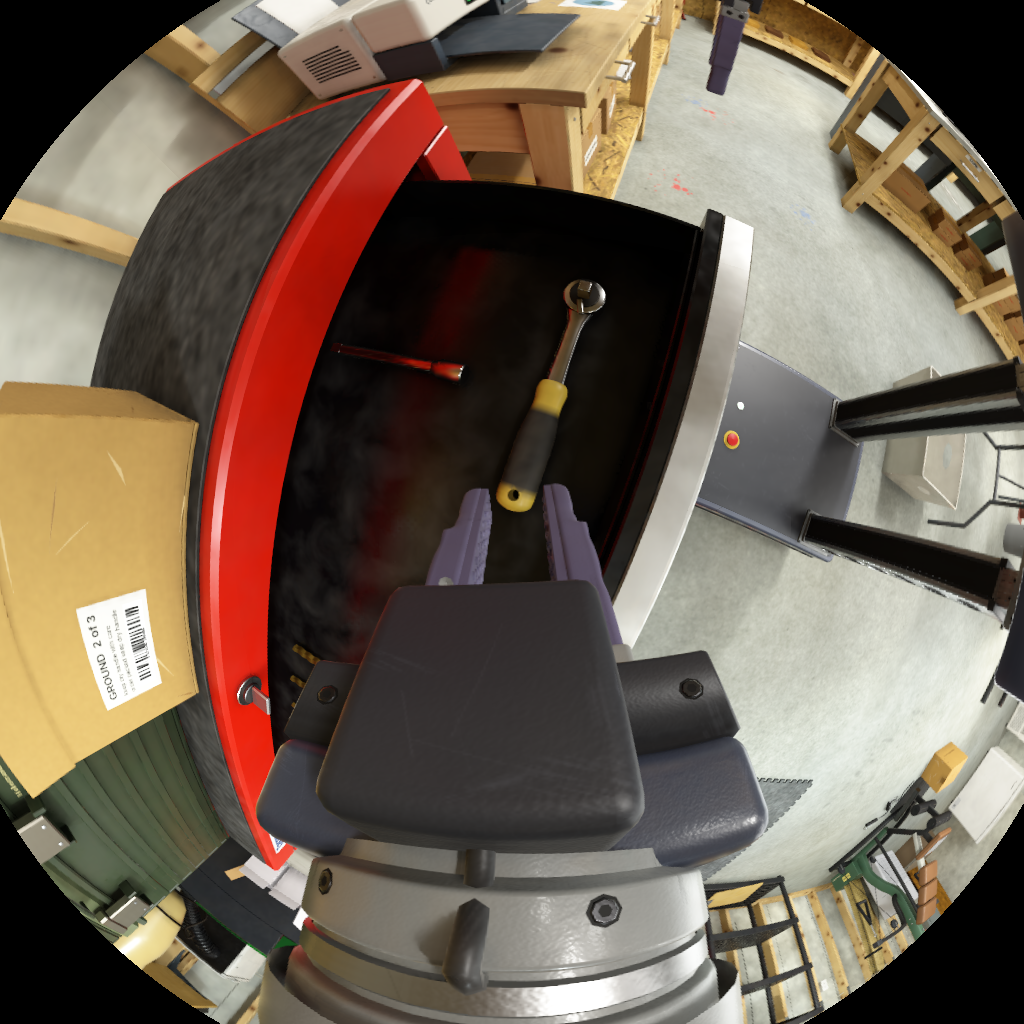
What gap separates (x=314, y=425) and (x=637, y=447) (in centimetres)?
30.2

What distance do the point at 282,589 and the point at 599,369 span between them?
0.40 metres

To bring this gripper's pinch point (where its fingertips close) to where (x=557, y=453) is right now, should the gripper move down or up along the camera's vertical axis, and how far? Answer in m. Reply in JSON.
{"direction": "up", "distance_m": 0.042}

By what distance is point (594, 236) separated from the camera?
243mm

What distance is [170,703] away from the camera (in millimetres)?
168

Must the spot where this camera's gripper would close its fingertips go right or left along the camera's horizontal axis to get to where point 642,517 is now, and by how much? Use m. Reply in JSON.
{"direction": "right", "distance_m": 0.074}

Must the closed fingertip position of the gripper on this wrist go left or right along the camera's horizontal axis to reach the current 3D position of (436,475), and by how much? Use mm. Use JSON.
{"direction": "left", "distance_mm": 66}

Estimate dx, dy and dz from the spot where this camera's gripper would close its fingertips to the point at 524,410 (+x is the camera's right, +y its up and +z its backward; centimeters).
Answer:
(0.8, 7.7, -10.8)

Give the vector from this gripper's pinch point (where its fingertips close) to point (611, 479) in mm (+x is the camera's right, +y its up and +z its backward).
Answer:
(76, 21, -102)

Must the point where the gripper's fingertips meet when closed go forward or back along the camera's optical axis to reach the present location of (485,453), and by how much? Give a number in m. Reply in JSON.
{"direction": "forward", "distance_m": 0.118}

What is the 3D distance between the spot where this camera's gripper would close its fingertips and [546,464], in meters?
0.11

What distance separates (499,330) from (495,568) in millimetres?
202

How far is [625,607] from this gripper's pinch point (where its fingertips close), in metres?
0.10

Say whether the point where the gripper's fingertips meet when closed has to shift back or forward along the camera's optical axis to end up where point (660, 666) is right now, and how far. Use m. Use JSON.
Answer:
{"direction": "back", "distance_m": 0.111}

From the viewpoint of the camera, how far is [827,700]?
1.00 metres

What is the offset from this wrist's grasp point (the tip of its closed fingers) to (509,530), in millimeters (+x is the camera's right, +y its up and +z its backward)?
(-4, -20, -121)

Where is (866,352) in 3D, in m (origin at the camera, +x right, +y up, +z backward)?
(1.480, 0.666, -0.837)

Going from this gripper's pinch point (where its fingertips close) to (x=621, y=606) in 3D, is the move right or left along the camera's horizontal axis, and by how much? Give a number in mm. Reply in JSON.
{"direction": "right", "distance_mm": 65}

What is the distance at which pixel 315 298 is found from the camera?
0.19 m

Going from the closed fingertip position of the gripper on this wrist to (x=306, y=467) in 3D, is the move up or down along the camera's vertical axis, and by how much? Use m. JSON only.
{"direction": "up", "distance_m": 0.041}
